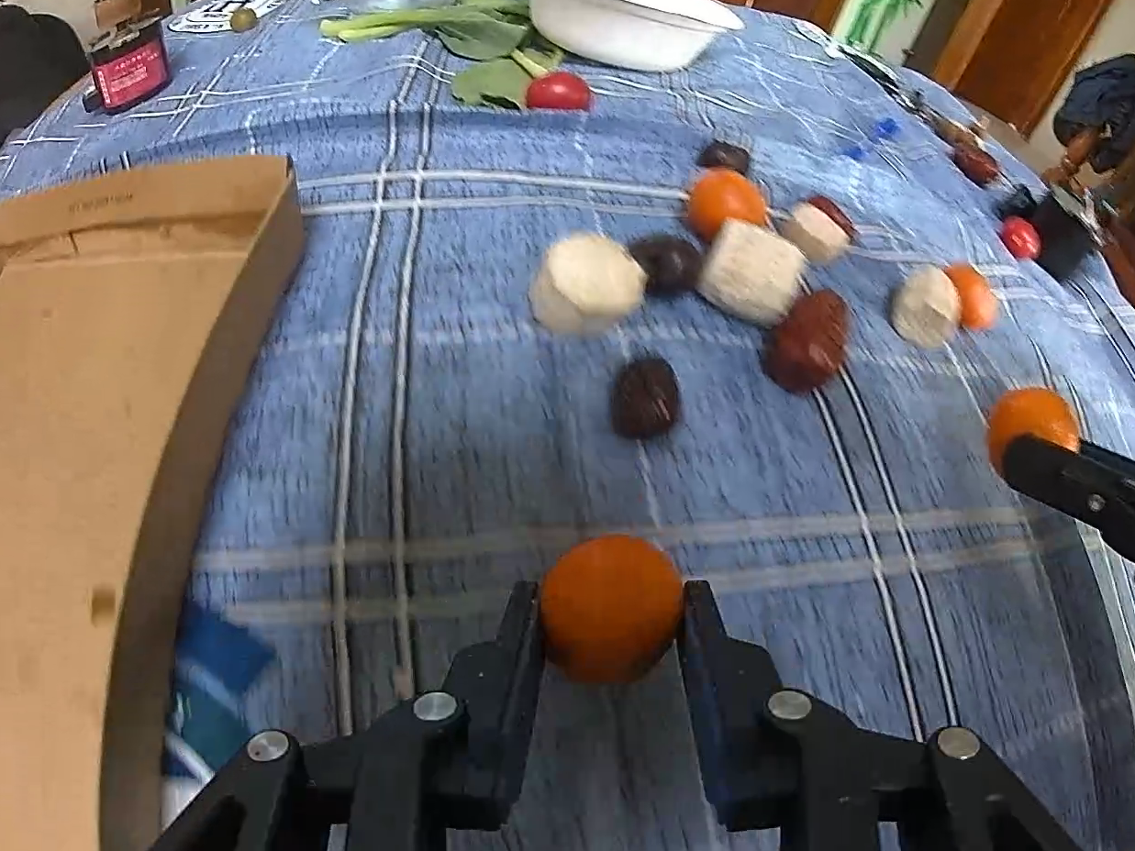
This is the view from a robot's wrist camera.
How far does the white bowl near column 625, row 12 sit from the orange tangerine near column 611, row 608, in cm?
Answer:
approximately 30.9 cm
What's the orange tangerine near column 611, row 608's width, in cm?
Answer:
approximately 2.9 cm
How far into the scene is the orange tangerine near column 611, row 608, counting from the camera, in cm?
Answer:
approximately 10.4 cm
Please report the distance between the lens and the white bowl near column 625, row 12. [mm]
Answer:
approximately 246 mm
